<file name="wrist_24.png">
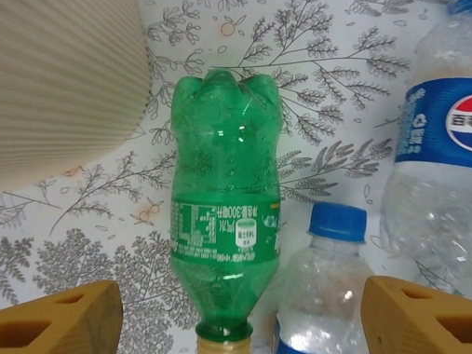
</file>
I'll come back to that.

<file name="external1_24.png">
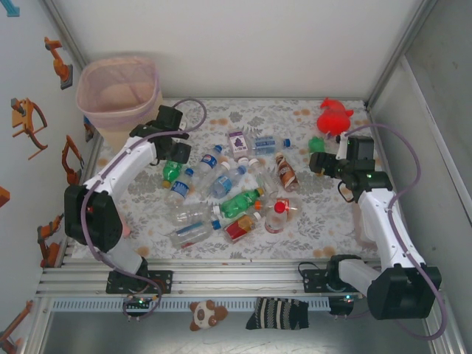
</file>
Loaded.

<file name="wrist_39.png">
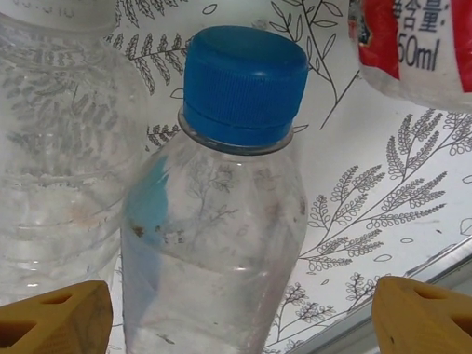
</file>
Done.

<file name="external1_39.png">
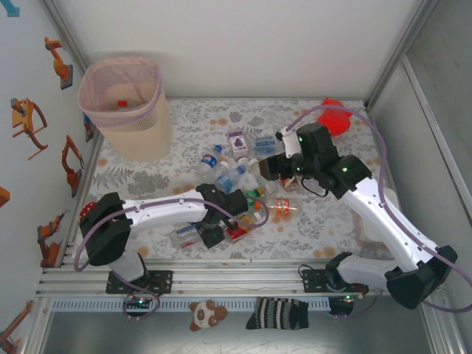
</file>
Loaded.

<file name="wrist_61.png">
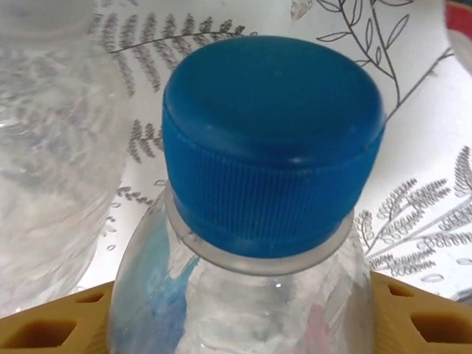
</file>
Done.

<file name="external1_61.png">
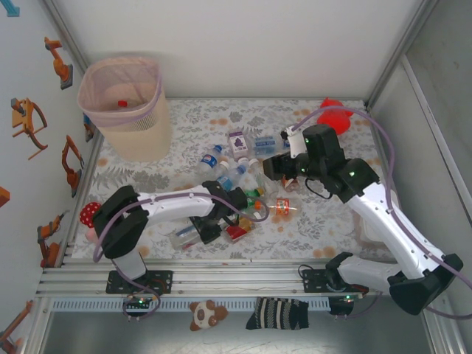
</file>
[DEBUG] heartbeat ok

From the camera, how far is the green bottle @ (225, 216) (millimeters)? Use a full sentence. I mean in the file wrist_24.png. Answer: The camera is separated from the green bottle @ (225, 216) by 180mm.
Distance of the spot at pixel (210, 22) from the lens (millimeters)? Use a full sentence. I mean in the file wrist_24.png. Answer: The spot at pixel (210, 22) sits 239mm from the camera.
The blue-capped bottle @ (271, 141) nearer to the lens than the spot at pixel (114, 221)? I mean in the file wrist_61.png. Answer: Yes
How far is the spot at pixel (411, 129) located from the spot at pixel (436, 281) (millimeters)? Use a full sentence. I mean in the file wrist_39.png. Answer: The actual distance between the spot at pixel (411, 129) and the spot at pixel (436, 281) is close to 73mm.
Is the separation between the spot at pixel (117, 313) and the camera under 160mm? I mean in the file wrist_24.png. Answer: Yes
